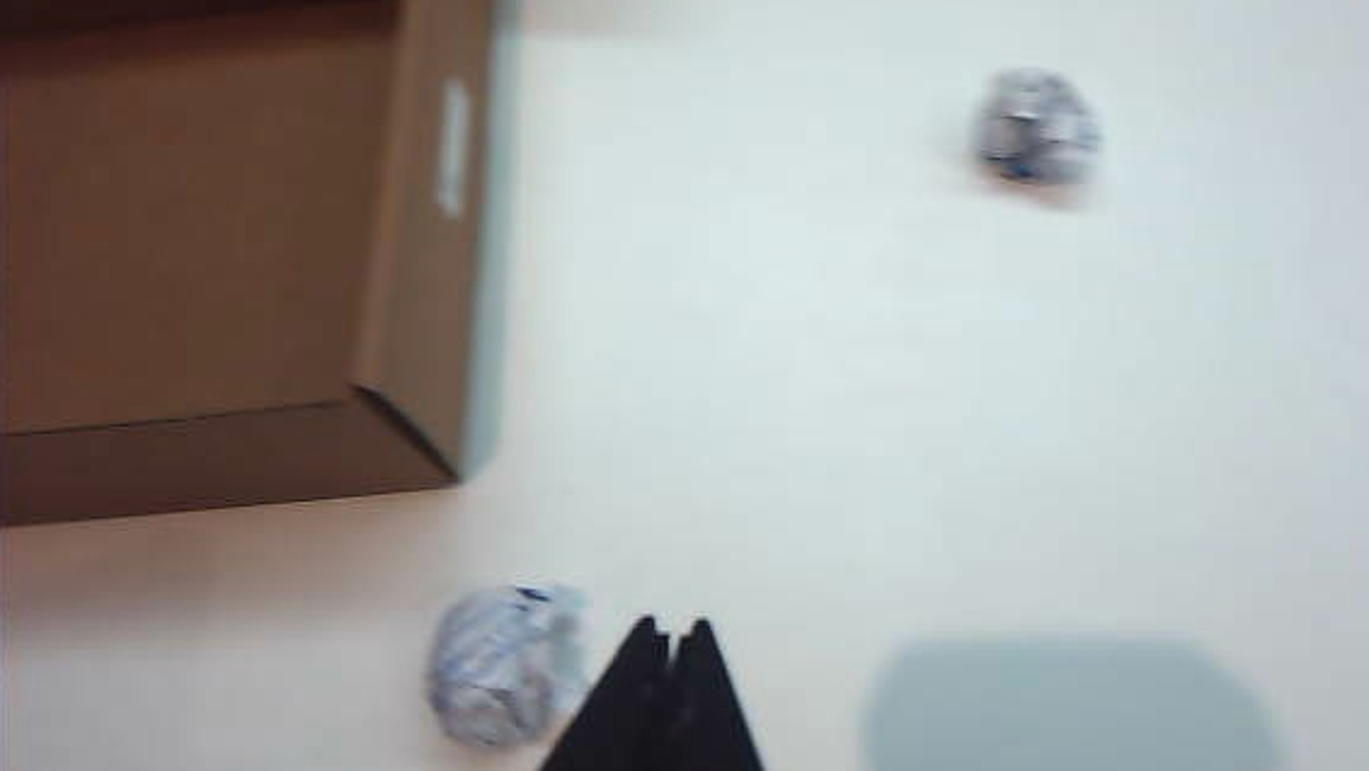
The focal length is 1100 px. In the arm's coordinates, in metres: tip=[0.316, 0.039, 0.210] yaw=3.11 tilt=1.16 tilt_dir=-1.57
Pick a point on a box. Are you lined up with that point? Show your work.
Box: pixel (243, 10)
Where the gripper would land if lowered straight down: below the picture
Error right in the picture ≈ -0.196 m
Error up in the picture ≈ 0.259 m
Picture right, in the arm's axes = (cos(yaw), sin(yaw)) = (cos(3.11), sin(3.11)) = (-1.000, 0.032)
Picture up, in the arm's axes = (-sin(yaw), cos(yaw)) = (-0.032, -1.000)
Move = error right × picture right + error up × picture up = -0.196 × (-1.000, 0.032) + 0.259 × (-0.032, -1.000) = (0.188, -0.265) m
New position = tip + move = (0.316, 0.039) + (0.188, -0.265) = (0.504, -0.226) m
Length of the move = √(0.188² + (-0.265)²) = 0.325 m
Lined up (within 0.02 m)? 0.325 ≥ 0.02, so no
